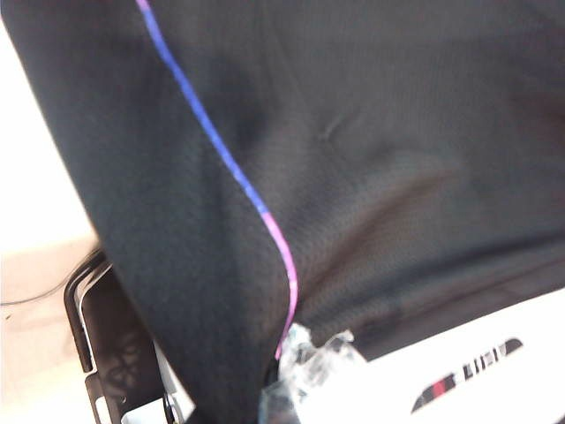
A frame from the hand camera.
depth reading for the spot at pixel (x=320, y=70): 209 mm.
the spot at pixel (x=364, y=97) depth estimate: 219 mm.
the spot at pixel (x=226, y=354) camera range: 149 mm.
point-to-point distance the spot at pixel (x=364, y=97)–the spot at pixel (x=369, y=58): 23 mm.
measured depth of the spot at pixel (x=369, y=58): 223 mm.
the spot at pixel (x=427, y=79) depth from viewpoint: 240 mm.
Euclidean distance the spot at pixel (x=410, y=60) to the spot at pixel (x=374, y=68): 27 mm.
